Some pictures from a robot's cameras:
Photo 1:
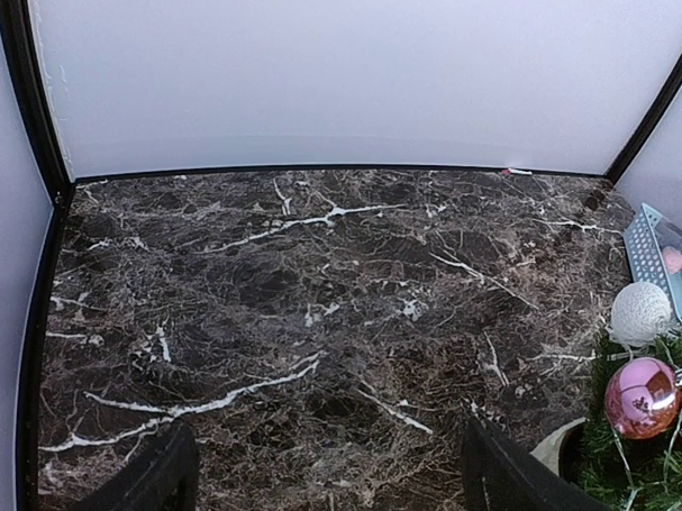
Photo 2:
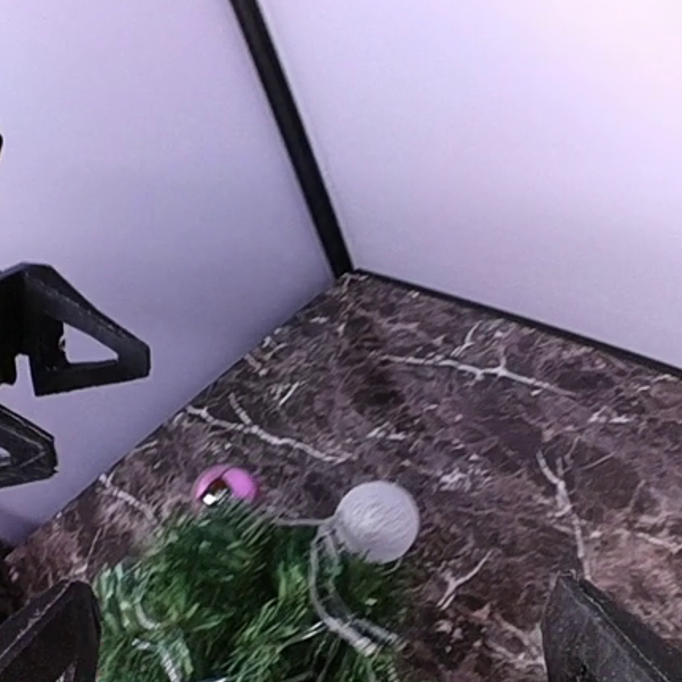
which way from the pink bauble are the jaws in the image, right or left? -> Right.
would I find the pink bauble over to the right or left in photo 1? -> Right.
